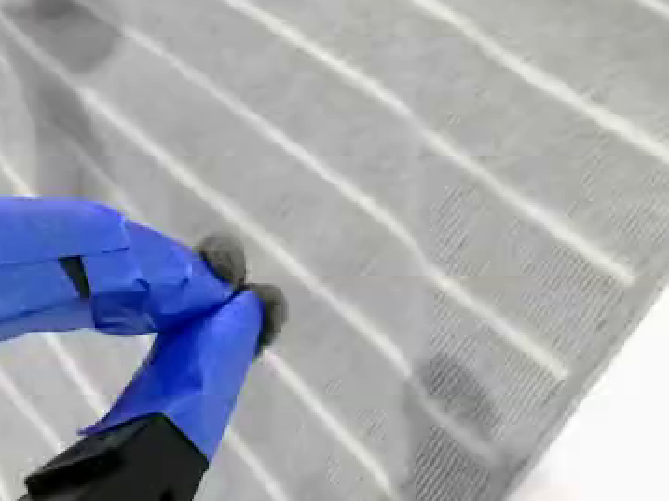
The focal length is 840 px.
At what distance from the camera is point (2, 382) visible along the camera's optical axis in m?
0.287

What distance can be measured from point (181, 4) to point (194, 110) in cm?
3.6

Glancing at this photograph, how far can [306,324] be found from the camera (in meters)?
0.229

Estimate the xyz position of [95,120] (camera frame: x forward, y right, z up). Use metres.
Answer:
(0.274, -0.079, 0.043)

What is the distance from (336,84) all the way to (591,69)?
6.8 centimetres

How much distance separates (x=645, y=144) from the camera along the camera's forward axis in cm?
18.8

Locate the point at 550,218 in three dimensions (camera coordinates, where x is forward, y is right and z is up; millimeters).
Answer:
(197, 50, 7)

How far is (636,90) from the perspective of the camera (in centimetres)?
19.1

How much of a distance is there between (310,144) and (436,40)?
45 millimetres

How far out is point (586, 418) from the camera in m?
0.192

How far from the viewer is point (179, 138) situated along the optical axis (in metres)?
0.256

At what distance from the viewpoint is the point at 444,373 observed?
0.208 m

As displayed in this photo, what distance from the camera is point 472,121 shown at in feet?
0.684

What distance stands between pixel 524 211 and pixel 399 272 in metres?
0.035
